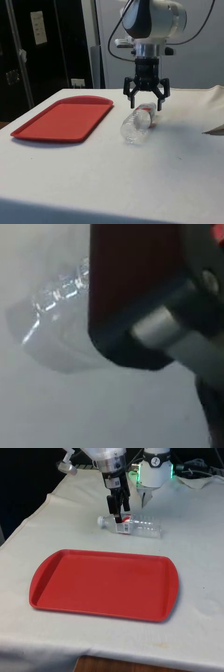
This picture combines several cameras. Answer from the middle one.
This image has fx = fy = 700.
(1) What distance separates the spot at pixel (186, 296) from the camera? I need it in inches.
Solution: 5.7
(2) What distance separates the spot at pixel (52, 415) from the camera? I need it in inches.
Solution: 18.6
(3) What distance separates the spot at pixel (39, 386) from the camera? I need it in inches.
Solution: 17.7
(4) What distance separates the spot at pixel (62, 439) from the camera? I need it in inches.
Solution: 19.4
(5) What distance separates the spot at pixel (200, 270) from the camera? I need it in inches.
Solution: 5.7
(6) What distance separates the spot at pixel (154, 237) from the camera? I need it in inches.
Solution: 6.2
